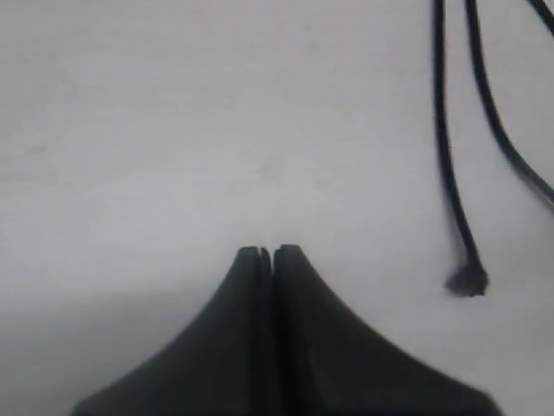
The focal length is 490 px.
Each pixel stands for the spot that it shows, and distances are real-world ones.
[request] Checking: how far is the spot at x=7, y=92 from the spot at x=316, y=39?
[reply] 20.0 centimetres.
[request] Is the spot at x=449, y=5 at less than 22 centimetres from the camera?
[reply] Nope.
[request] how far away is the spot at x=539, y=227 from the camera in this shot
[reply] 37.1 centimetres.
